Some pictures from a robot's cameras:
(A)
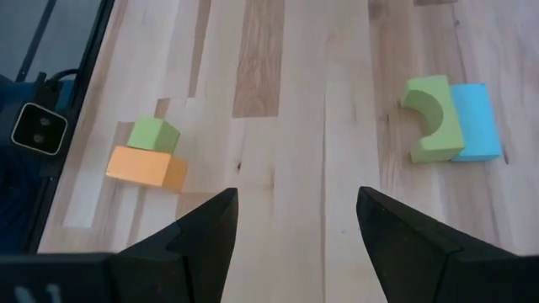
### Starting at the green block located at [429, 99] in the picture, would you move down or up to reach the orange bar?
down

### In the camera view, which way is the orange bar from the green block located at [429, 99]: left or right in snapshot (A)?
left

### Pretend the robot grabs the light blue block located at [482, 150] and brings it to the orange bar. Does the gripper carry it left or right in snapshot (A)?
left

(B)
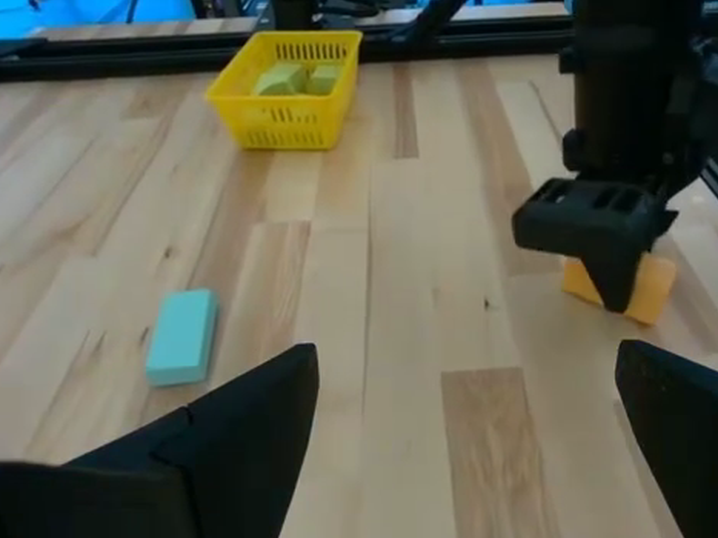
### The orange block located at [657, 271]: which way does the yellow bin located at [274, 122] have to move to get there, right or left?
right

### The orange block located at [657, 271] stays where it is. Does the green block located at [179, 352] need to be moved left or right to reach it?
right

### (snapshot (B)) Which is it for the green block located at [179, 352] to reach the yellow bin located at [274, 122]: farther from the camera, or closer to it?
farther

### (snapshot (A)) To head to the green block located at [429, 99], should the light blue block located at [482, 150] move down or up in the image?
up

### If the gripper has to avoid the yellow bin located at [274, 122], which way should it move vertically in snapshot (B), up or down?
down

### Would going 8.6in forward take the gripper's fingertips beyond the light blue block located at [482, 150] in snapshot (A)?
yes

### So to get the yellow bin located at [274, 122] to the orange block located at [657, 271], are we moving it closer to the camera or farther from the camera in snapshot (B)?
closer

